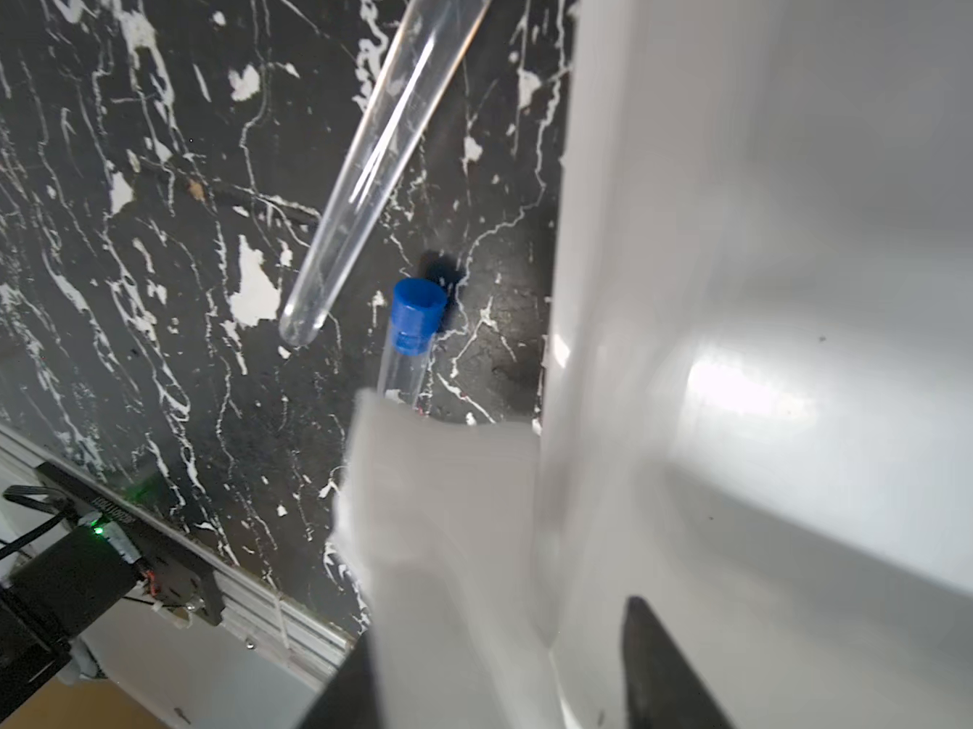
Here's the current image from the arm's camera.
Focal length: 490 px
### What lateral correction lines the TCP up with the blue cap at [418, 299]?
Left by 3.1 cm.

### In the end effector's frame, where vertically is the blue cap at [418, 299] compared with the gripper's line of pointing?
Up by 3.3 cm.

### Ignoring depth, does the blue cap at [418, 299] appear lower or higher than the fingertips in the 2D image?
Higher.

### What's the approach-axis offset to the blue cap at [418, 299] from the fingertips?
Approximately 7.6 cm.

